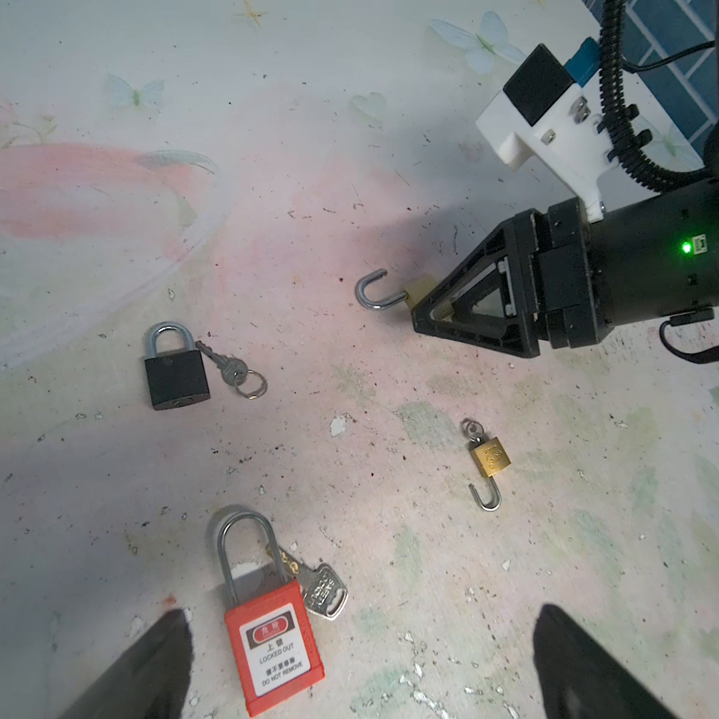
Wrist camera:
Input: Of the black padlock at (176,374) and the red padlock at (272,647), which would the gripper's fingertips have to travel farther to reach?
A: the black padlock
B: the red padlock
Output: A
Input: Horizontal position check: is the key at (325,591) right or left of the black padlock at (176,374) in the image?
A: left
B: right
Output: B
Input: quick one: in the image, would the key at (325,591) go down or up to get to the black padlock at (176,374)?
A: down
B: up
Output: B
